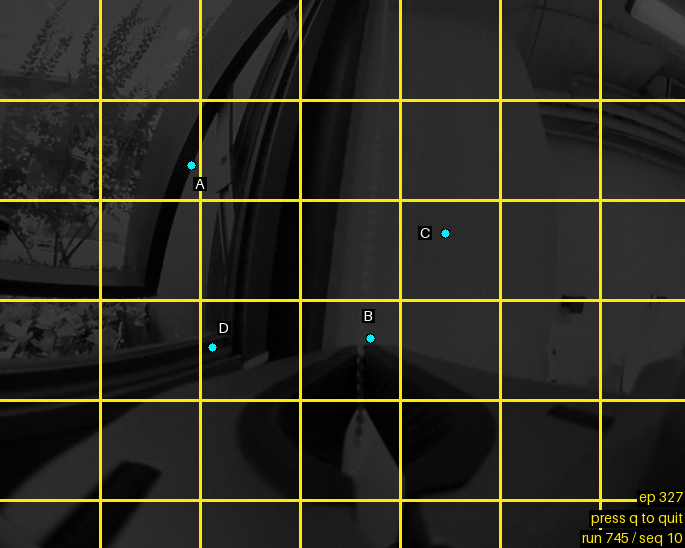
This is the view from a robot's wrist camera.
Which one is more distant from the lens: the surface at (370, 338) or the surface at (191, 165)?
surface at (191, 165)
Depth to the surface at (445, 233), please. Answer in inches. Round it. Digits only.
7
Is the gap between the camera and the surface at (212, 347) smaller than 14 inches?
Yes
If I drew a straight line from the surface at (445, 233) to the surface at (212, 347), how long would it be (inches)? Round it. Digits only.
9
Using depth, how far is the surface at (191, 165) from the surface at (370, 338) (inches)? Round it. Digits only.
14
